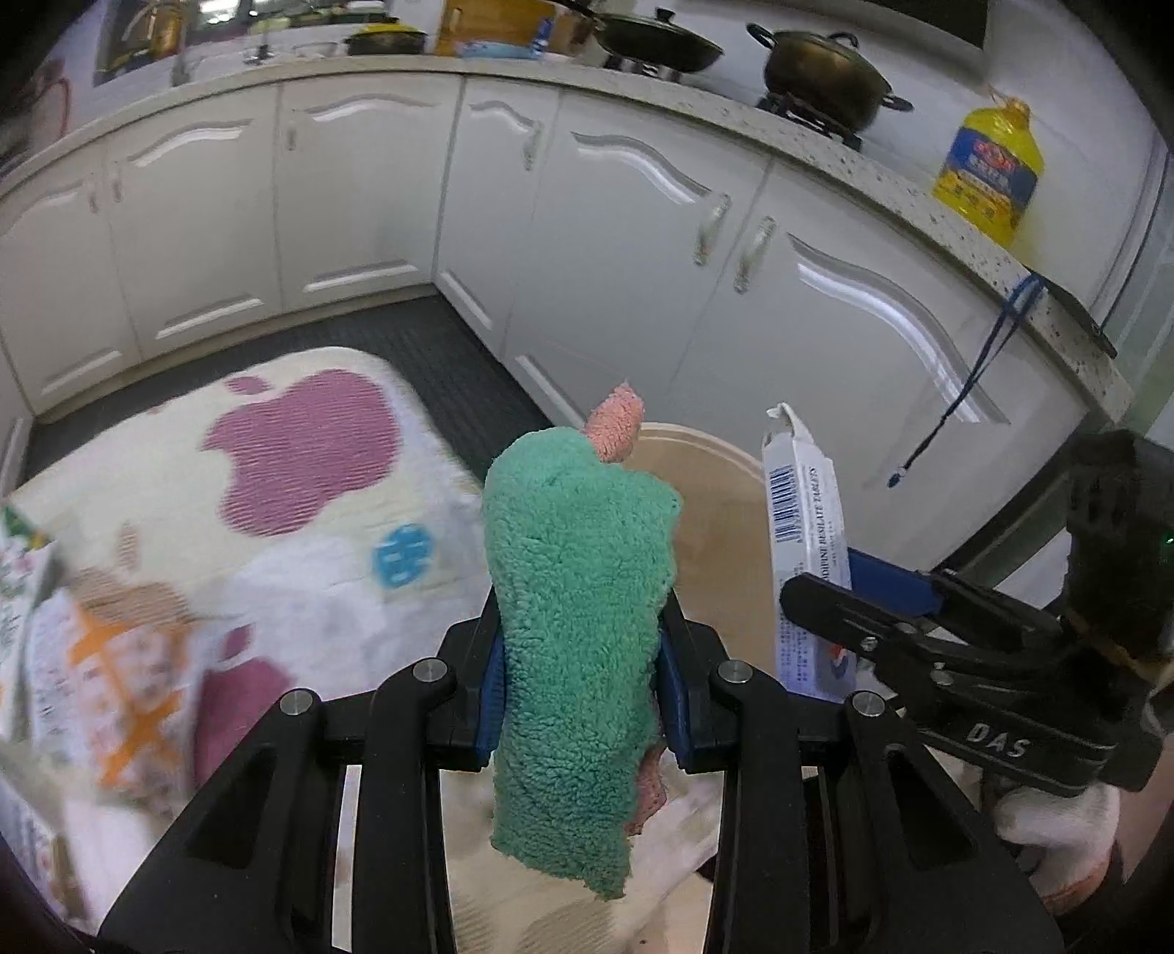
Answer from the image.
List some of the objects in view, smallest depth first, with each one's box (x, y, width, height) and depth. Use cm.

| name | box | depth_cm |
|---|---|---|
| white kitchen cabinet | [651, 163, 436, 404] | 43.2 |
| beige plastic basin | [624, 423, 152, 251] | 49.6 |
| white kitchen cabinet | [503, 93, 264, 327] | 58.5 |
| white kitchen cabinet | [436, 79, 123, 278] | 74.1 |
| white kitchen cabinet | [277, 73, 184, 237] | 81.6 |

